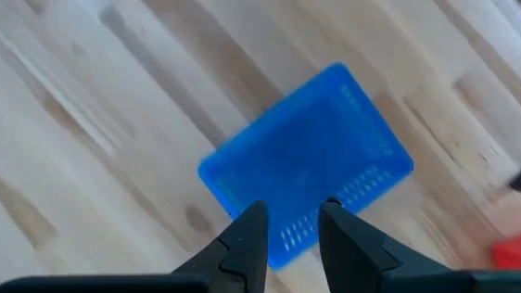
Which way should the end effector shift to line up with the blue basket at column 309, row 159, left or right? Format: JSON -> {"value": "right"}
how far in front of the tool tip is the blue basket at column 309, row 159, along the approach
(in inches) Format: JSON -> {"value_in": 7.7}
